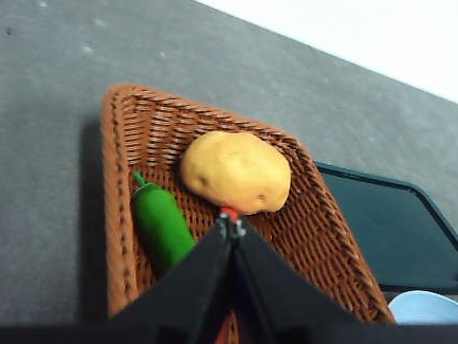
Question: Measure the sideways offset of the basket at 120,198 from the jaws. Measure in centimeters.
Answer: left by 6.6 cm

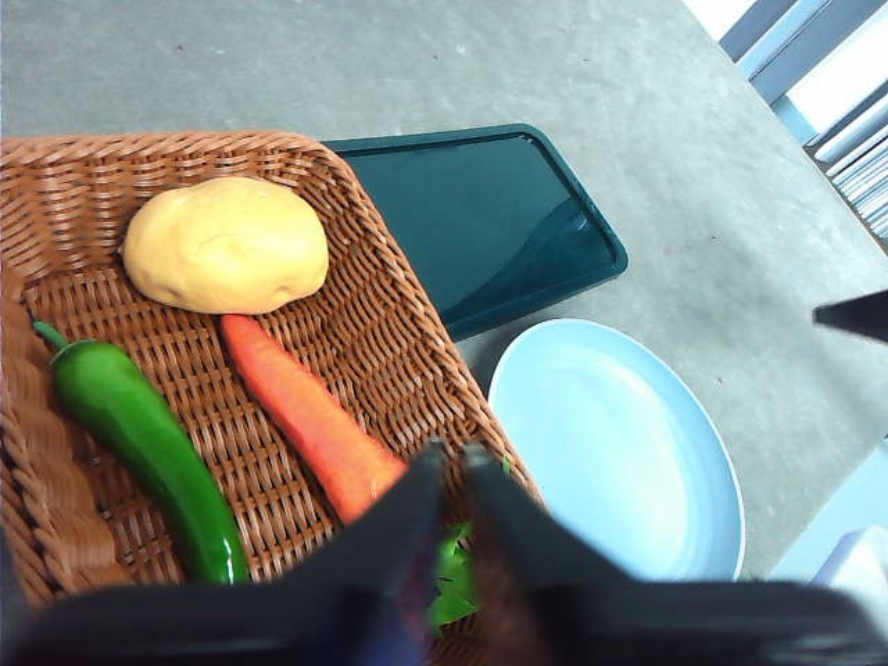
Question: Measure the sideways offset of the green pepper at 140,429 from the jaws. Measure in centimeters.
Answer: left by 12.4 cm

